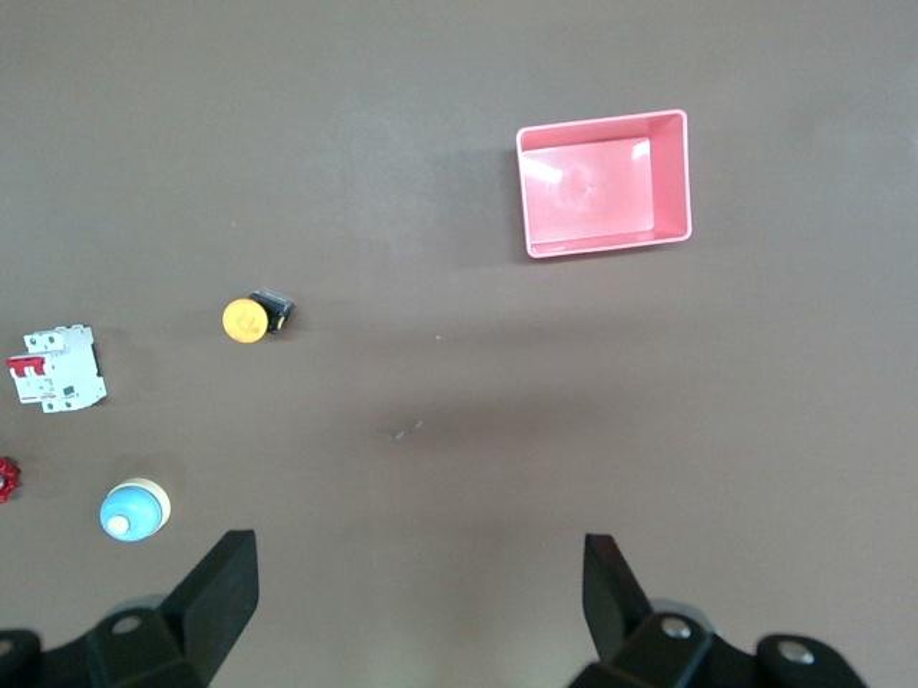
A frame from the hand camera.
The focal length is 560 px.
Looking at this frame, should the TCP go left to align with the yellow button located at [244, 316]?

Yes.

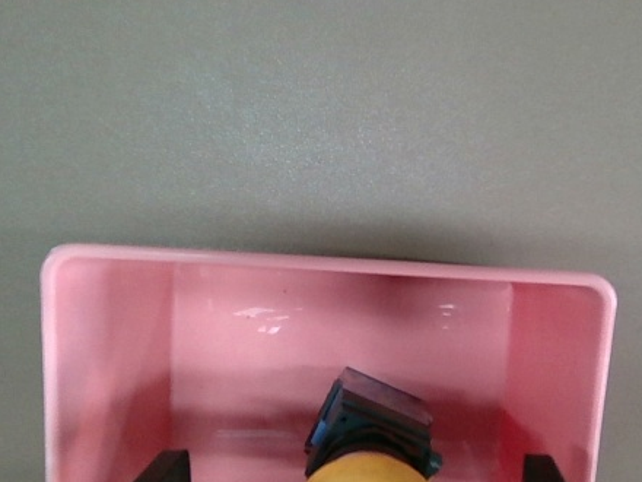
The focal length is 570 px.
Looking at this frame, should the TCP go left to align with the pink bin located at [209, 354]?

Yes.

